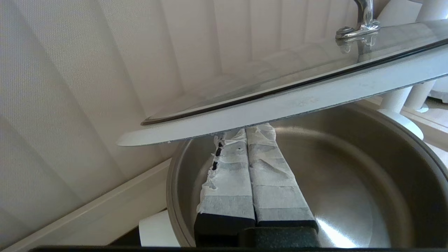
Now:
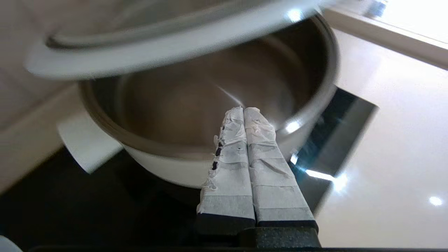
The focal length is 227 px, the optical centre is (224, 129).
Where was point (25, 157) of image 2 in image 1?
[99, 232]
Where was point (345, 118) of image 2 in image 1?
out of view
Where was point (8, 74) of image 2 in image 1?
[111, 156]
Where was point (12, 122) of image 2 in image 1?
[99, 195]
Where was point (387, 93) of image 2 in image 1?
out of view
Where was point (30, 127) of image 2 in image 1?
[111, 202]
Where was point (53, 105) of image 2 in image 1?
[135, 184]
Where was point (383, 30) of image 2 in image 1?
out of view
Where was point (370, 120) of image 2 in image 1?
out of view
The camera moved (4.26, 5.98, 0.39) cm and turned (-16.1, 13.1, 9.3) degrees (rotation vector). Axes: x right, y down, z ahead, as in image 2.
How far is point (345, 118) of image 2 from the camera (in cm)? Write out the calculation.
Match in image 1: out of view, so can't triangulate
Depth by eye ~ 36.4 cm
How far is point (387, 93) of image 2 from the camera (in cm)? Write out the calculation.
Match in image 1: out of view, so can't triangulate
Depth by eye ~ 38.9 cm
